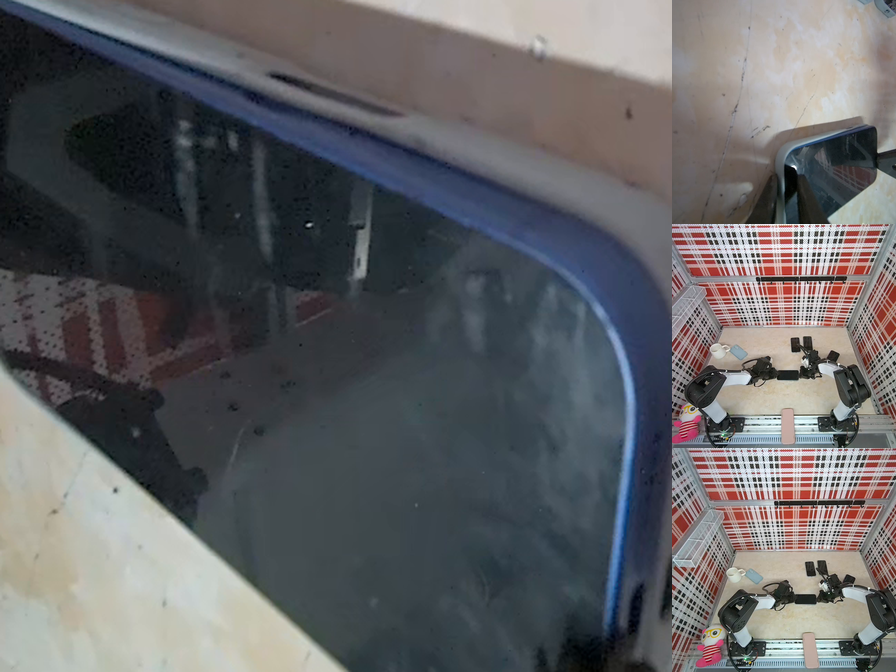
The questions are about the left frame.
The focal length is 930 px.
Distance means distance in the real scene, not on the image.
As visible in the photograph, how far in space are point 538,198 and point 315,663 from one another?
0.365 feet

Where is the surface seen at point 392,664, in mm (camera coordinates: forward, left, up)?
(125, -8, -38)

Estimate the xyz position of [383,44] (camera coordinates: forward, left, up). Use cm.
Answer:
(11.0, -0.6, 3.3)

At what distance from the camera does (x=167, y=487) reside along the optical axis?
0.162 meters

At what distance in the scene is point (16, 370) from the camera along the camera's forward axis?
0.638ft

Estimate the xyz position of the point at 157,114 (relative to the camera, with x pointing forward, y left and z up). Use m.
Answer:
(0.125, 0.021, 0.027)

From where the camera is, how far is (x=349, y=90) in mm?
117

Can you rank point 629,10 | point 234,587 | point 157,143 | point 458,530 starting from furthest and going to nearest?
point 234,587 → point 157,143 → point 458,530 → point 629,10

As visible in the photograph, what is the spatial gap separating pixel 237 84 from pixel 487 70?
0.108ft

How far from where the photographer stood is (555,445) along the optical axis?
89 millimetres

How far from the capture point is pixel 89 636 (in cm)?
25.6

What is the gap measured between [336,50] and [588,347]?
5.4 cm

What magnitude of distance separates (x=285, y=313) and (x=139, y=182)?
0.032 m

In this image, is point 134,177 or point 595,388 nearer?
point 595,388

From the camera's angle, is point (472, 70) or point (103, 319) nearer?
point (472, 70)

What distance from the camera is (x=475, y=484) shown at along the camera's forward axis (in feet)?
0.329

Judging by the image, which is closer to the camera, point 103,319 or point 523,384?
point 523,384

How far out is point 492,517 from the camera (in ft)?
0.328

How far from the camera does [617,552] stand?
0.288 ft

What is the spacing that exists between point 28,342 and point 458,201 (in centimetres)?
11.6

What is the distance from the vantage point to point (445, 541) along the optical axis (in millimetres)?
108

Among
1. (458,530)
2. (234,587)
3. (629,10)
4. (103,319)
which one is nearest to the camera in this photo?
(629,10)

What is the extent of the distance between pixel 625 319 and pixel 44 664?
0.243 m
